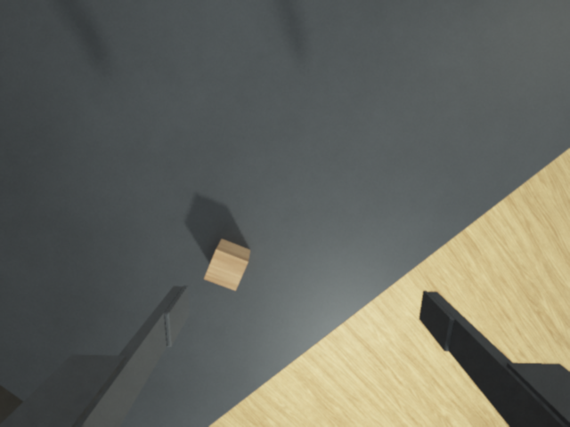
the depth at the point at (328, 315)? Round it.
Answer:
8 inches.
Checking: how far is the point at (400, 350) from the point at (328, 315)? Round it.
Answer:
44 inches.
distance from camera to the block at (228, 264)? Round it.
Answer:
6 inches.
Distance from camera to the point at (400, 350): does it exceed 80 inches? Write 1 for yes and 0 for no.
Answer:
0
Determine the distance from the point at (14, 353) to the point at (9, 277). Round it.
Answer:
2 inches.
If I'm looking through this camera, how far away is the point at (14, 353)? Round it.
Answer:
7 inches.
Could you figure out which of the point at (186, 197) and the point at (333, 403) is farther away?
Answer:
The point at (333, 403).
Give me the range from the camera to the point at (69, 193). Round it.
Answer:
7 inches.
